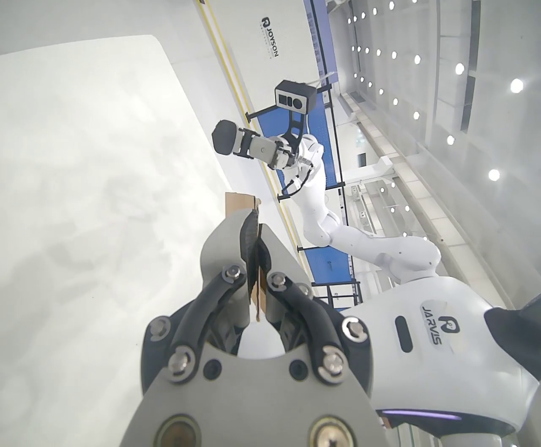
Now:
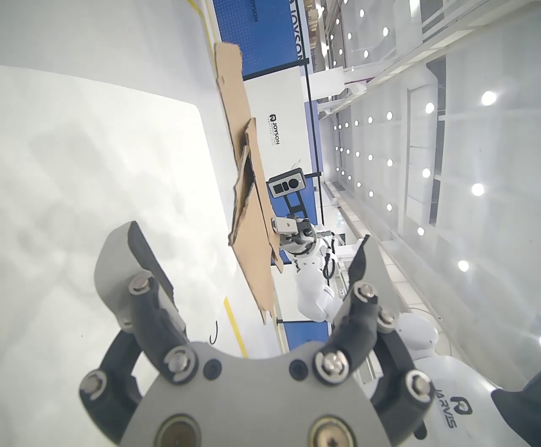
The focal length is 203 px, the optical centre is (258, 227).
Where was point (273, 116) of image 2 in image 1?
[266, 19]
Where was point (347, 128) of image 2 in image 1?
[364, 20]
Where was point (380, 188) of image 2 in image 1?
[406, 93]
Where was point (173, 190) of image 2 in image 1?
[149, 146]
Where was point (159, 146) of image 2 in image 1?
[118, 101]
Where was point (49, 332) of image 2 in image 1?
[64, 299]
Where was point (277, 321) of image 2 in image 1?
[298, 248]
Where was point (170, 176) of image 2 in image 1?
[141, 131]
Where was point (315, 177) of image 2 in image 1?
[325, 92]
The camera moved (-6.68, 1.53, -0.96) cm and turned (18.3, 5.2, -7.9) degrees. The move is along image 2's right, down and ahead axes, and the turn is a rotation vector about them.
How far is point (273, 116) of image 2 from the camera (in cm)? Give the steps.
In image 1: (266, 19)
Lens distortion: too large to triangulate
Depth ≈ 279.0 cm
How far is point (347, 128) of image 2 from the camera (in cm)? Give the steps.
In image 1: (364, 20)
Lens distortion: too large to triangulate
Depth ≈ 688.0 cm
